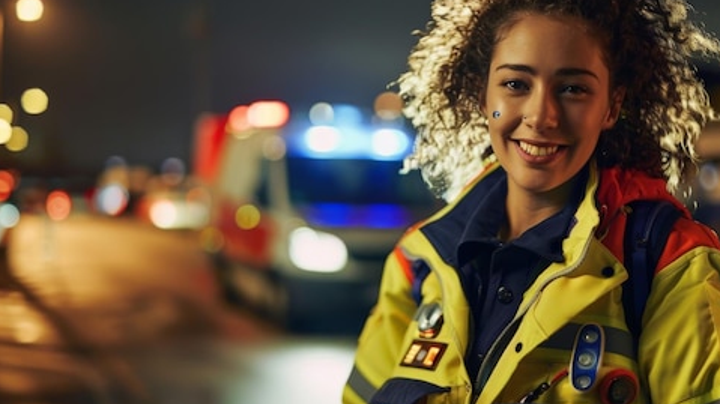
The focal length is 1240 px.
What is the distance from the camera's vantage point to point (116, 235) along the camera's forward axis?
127ft

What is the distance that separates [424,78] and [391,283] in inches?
19.1

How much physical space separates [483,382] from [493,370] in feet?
0.13

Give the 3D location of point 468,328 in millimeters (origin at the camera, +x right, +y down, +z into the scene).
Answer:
(200, 234, 2287)

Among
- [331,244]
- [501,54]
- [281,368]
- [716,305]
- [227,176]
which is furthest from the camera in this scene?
[227,176]

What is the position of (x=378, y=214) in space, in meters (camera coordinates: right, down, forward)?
(0.21, 0.14, 14.17)

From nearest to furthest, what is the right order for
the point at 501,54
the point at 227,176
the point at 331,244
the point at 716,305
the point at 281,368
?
the point at 716,305 → the point at 501,54 → the point at 281,368 → the point at 331,244 → the point at 227,176

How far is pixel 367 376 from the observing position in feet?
8.49

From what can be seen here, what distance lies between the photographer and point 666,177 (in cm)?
253

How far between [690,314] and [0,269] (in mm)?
21689

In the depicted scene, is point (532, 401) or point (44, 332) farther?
point (44, 332)

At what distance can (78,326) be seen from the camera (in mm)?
14311

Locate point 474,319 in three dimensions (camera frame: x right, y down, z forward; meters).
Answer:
(0.22, 0.22, 2.34)

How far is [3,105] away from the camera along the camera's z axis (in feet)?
98.7

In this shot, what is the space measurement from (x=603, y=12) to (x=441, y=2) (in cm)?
47

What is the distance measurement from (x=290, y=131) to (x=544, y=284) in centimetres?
1299

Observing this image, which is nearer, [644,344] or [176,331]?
[644,344]

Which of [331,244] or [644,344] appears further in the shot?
[331,244]

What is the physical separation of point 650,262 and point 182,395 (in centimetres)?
803

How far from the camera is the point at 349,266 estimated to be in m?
13.6

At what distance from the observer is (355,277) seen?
13582 millimetres

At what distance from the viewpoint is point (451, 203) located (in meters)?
2.64

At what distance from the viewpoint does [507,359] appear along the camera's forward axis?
83.7 inches
